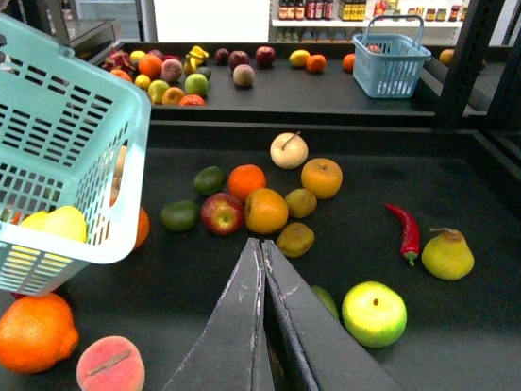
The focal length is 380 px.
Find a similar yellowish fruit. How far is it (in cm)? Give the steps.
Pixel: (301, 203)
Endpoints: (298, 189), (305, 217)
Apparent size = √((305 - 298)² + (217 - 189)²) = 29 px
Actual size ≈ 5.8 cm
Distance from the camera = focal length · actual size / apparent size = 380 · 5.8 / 29 = 76.0 cm
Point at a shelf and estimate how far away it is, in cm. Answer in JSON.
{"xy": [472, 194], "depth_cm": 84.8}
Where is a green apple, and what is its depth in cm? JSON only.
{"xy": [375, 313], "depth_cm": 50.8}
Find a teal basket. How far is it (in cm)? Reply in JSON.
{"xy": [39, 127], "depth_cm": 56.5}
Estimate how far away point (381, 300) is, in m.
0.519
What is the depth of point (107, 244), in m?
0.369
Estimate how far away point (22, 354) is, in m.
0.457
